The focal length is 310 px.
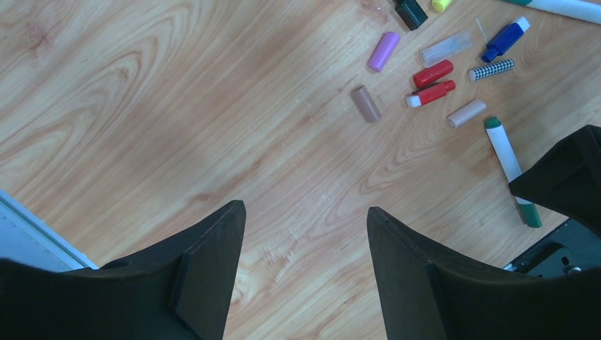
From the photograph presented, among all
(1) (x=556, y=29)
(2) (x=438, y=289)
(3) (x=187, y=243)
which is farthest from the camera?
(1) (x=556, y=29)

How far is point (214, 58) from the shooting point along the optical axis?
0.784ft

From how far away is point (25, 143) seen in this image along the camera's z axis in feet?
0.785

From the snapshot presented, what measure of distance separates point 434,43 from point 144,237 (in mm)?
299

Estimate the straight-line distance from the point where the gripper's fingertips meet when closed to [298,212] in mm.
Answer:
129

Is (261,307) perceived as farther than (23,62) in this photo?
Yes

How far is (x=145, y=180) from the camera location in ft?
0.840

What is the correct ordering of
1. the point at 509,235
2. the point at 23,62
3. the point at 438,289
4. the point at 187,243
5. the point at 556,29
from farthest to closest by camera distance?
the point at 509,235 > the point at 556,29 > the point at 23,62 > the point at 187,243 > the point at 438,289

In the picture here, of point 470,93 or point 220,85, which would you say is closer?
point 220,85

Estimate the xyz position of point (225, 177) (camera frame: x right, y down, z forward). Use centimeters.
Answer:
(-6.9, 0.4, 26.2)

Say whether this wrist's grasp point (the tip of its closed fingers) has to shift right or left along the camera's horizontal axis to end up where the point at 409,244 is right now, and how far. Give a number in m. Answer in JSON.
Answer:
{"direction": "right", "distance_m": 0.033}

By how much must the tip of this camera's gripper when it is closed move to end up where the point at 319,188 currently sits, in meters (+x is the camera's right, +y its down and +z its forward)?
(0.013, -0.004, 0.125)

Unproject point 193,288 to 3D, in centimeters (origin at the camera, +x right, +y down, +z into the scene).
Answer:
(-3.2, 3.2, 8.5)

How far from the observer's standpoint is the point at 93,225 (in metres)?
0.261

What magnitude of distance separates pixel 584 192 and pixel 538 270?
0.136 metres

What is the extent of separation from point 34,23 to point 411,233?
0.291 metres

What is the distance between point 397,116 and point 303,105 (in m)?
0.082

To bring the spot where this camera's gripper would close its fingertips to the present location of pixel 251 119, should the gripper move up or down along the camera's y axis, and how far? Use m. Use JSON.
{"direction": "up", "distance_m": 0.063}

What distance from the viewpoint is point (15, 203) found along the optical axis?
25.0 cm

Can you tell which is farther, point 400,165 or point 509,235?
point 509,235

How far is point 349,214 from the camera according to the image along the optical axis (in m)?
0.283

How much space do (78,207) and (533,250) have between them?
17.09 inches

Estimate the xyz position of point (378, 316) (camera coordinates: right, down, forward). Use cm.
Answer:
(7.4, 14.8, 31.4)

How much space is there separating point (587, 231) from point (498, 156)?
0.142 metres

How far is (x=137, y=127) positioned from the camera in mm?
245

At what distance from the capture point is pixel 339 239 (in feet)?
0.944

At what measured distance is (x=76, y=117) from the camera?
23.9cm
